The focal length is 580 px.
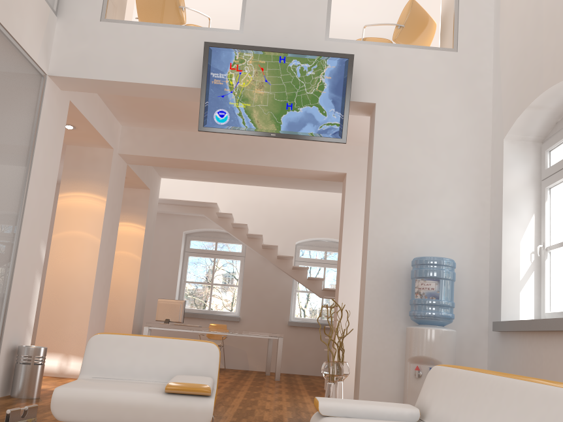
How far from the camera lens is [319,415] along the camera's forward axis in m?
3.05

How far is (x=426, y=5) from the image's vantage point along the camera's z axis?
581 centimetres

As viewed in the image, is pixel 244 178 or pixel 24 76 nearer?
pixel 24 76

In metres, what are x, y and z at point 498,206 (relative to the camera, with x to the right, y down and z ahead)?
(1.94, -0.04, 5.16)

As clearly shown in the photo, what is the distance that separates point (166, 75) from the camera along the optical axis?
5.62 meters

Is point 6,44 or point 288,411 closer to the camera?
point 6,44

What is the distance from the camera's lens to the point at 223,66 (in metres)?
5.41

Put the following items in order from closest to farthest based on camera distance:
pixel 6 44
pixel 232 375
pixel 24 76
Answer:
pixel 6 44, pixel 24 76, pixel 232 375

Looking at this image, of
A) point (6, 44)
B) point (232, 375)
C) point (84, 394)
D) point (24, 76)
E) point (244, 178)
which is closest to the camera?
point (84, 394)

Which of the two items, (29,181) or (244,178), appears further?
(244,178)

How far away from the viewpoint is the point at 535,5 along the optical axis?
4.74 meters

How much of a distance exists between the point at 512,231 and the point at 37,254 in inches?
175

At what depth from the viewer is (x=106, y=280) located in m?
7.91

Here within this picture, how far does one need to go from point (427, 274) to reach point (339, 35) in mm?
2526

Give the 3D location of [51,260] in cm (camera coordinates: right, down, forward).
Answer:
(-296, 64, 750)

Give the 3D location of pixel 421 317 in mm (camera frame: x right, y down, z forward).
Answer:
(1162, 881, 4762)

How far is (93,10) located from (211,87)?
148 centimetres

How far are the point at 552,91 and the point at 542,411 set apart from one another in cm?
318

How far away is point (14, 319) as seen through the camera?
5281 millimetres

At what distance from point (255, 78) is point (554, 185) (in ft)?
9.17

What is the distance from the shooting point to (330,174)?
8.12 meters

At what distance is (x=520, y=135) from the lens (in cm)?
511

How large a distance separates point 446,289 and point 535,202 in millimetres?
1160
